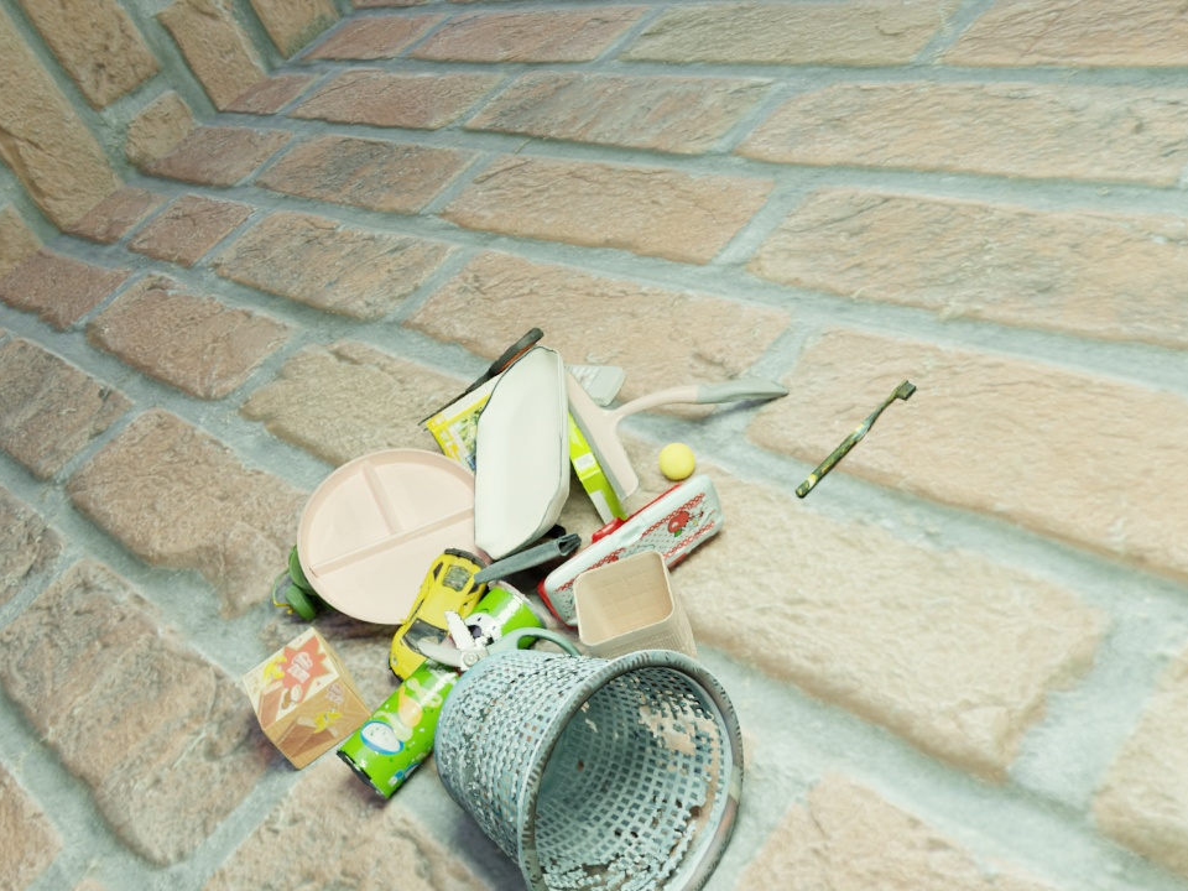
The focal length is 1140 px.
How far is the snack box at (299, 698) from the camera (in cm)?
119.9
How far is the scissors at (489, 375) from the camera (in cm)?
145.4
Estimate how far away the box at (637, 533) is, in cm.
116.4
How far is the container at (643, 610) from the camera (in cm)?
105.8
